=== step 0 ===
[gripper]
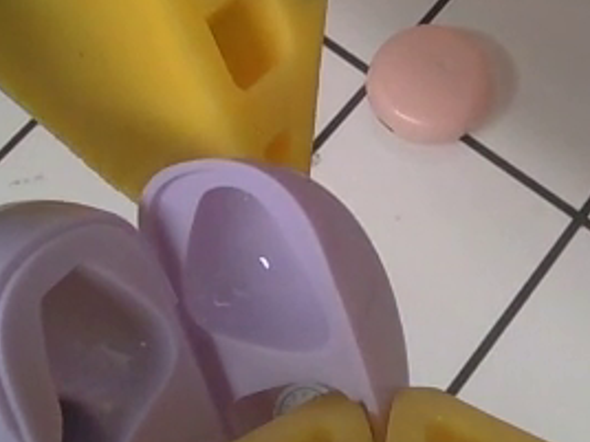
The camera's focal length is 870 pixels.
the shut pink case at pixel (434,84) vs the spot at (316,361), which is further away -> shut pink case at pixel (434,84)
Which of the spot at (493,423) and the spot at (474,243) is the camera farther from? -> spot at (474,243)
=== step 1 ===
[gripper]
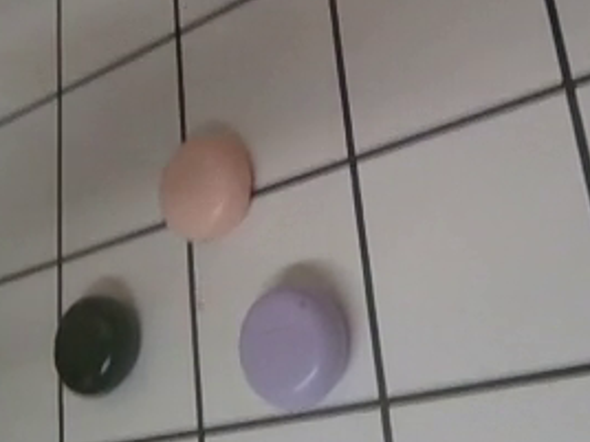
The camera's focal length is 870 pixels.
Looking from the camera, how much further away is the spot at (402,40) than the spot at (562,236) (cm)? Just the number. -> 5.6
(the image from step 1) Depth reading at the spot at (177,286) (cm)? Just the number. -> 42.8
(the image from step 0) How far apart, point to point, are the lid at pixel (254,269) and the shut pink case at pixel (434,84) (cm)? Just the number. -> 25.7
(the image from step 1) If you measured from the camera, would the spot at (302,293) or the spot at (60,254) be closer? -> spot at (302,293)
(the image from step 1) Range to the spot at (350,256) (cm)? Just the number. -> 36.5
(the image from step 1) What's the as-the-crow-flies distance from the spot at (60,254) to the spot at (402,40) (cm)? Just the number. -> 23.5
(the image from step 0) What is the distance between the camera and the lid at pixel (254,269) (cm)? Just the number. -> 8.8
